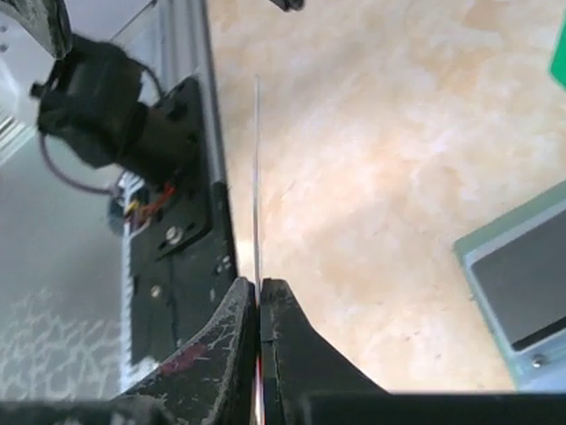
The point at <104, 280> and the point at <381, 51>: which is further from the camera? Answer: The point at <104, 280> is more distant.
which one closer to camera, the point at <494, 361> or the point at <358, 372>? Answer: The point at <358, 372>.
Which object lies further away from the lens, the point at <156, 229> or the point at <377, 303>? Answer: The point at <156, 229>, by depth.
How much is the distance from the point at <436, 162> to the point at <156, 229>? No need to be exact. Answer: ~271 mm
